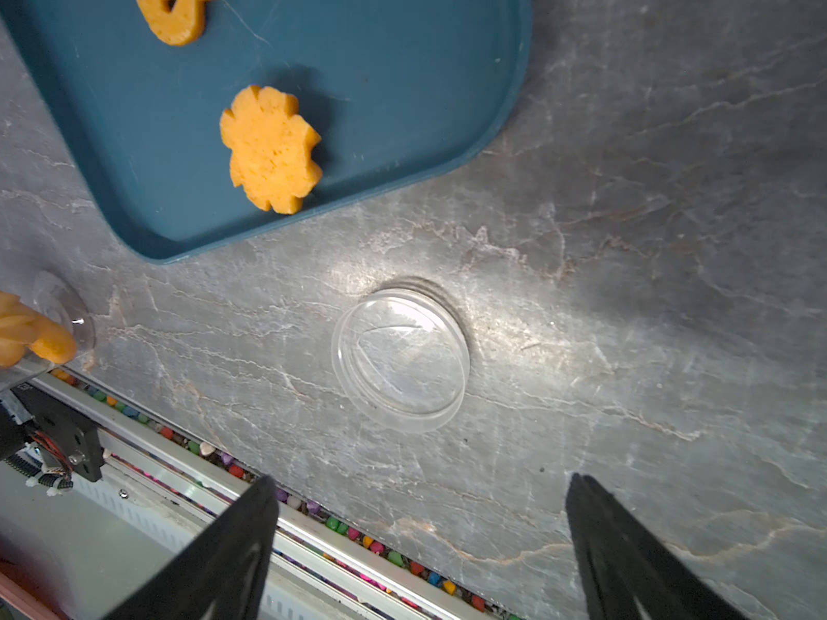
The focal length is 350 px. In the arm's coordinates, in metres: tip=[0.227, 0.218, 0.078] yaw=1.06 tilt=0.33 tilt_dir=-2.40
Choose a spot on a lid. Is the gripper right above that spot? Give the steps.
Lid: at (400, 345)
Spot straight below the gripper: (471, 368)
Offset right in the picture: about -0.035 m
Offset up in the picture: about 0.005 m
Picture right, in the arm's axes = (cos(yaw), sin(yaw)) = (cos(1.06), sin(1.06)) = (0.489, 0.872)
Picture up, in the arm's axes = (-sin(yaw), cos(yaw)) = (-0.872, 0.489)
Move = offset right * picture right + offset up * picture up = -0.035 * (0.489, 0.872) + 0.005 * (-0.872, 0.489) = (-0.021, -0.028) m
Goal = tip + move = (0.227, 0.218) + (-0.021, -0.028) = (0.206, 0.190) m
Length of the move = sqrt((-0.021)^2 + (-0.028)^2) = 0.035 m
Lined up (within 0.02 m)? 0.035 >= 0.02, so no
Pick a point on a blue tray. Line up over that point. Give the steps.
Blue tray: at (403, 76)
Spot straight below the gripper: (471, 368)
Offset right in the picture: about -0.029 m
Offset up in the picture: about 0.107 m
Picture right, in the arm's axes = (cos(yaw), sin(yaw)) = (cos(1.06), sin(1.06)) = (0.489, 0.872)
Picture up, in the arm's axes = (-sin(yaw), cos(yaw)) = (-0.872, 0.489)
Move = offset right * picture right + offset up * picture up = -0.029 * (0.489, 0.872) + 0.107 * (-0.872, 0.489) = (-0.107, 0.027) m
Goal = tip + move = (0.227, 0.218) + (-0.107, 0.027) = (0.120, 0.245) m
Length of the move = sqrt((-0.107)^2 + 0.027^2) = 0.110 m
Lined up to begin with (within 0.02 m)? 0.110 >= 0.02, so no
